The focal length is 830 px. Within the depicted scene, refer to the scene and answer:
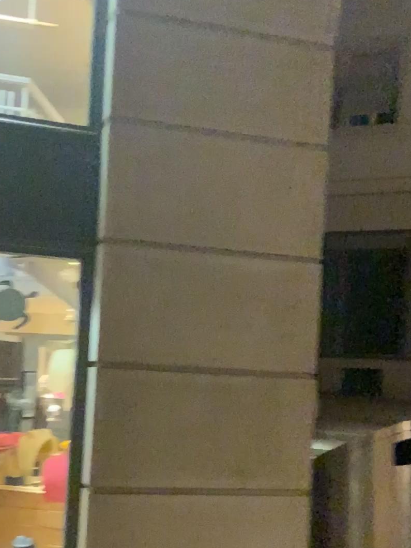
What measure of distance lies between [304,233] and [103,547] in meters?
1.47

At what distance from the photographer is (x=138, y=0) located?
3.29m

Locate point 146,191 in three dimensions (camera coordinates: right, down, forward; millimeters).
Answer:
(-229, -318, 3225)

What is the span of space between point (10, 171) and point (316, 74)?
51.3 inches

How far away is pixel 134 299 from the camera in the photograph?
3165 millimetres

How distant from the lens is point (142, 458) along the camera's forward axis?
10.2 ft

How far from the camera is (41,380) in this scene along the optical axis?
10.7 feet

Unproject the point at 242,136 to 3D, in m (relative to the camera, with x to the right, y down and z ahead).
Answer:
(0.15, -0.55, 3.35)

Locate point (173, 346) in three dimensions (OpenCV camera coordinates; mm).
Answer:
(-125, 279, 3190)

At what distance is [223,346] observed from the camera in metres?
3.25

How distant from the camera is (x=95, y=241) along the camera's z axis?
3171 millimetres

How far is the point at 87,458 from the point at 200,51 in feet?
5.39

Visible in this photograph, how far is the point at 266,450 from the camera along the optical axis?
128 inches

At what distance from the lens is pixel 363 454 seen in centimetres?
352

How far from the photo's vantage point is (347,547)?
3465 millimetres
